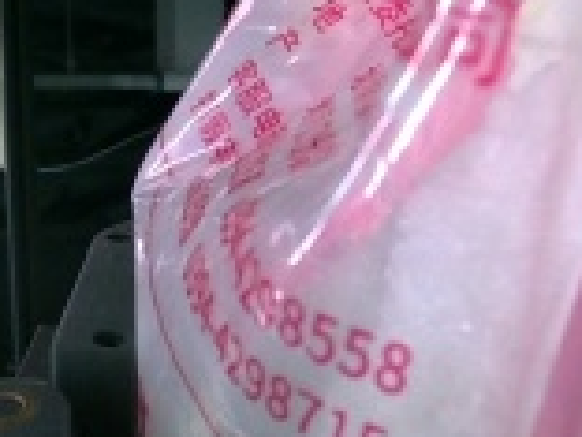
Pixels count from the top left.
The range offset of the surface at (95, 9) beyond the surface at (475, 192) is 2.12 m.
The surface at (139, 76) appears at a camera distance of 1.94 m.
Going straight from the surface at (139, 76) to the surface at (326, 341) covers 1.94 m.
